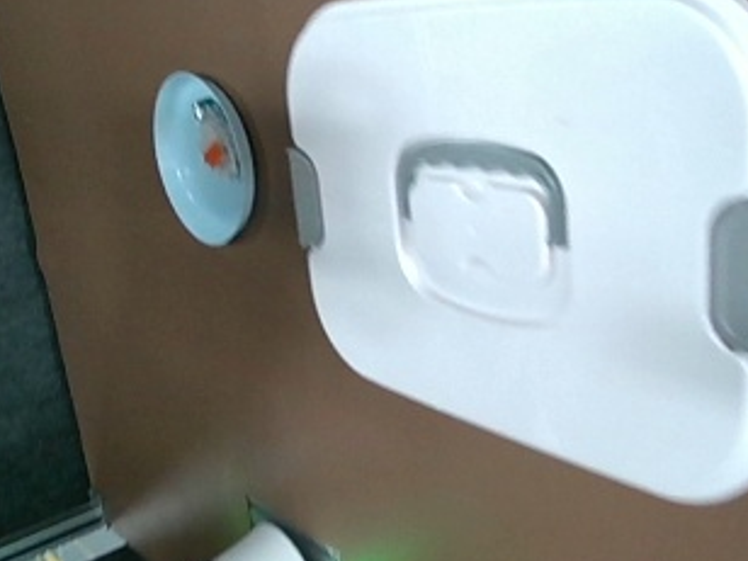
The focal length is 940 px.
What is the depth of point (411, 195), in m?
0.526
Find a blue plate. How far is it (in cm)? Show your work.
Pixel: (200, 137)
Opposite edges: (177, 74), (231, 238)
Apparent size = √((231 − 177)² + (238 − 74)²) = 173 px
Real size ≈ 18.2 cm
Depth = focal length × real size ÷ apparent size = 940 × 18.2 ÷ 173 = 98.9 cm
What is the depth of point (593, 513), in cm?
70.1
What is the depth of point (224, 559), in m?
1.077
